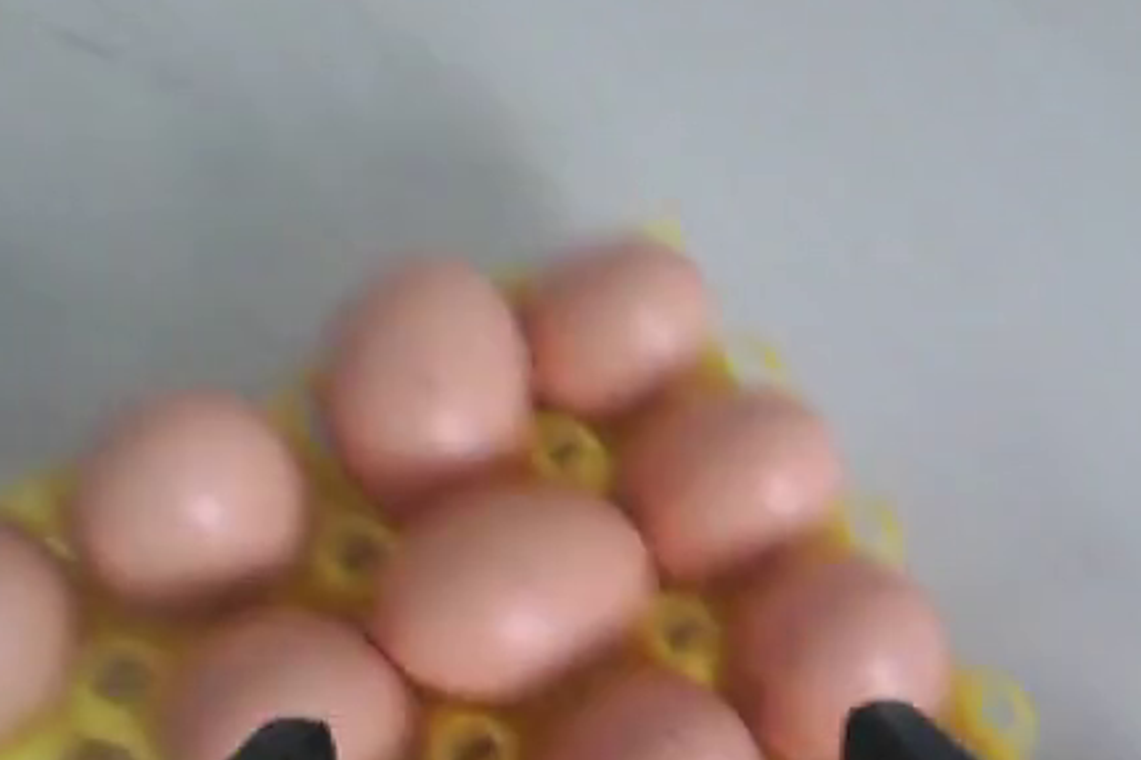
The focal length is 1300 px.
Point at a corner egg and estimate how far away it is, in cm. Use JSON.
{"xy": [424, 395], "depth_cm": 24.8}
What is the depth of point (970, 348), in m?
0.354
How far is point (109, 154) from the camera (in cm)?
33.5
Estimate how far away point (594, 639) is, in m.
0.240
